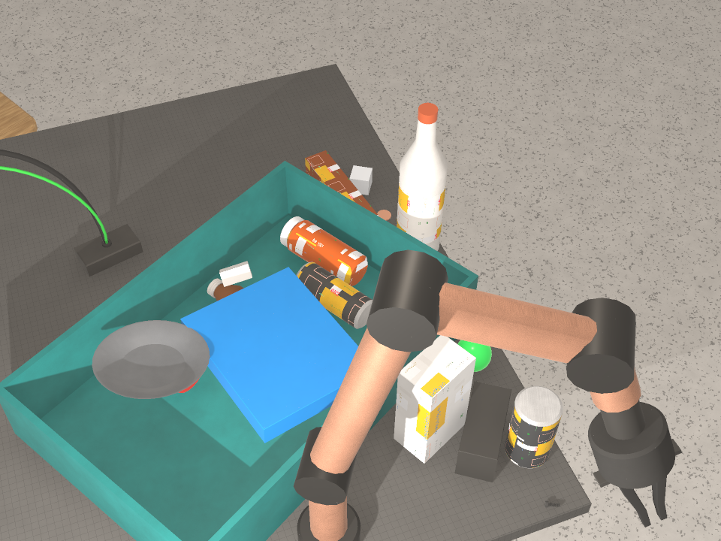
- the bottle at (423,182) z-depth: 1.53 m
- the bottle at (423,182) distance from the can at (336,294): 0.23 m
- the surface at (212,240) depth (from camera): 1.58 m
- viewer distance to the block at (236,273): 1.55 m
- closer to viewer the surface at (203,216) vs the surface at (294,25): the surface at (203,216)
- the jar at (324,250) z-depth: 1.60 m
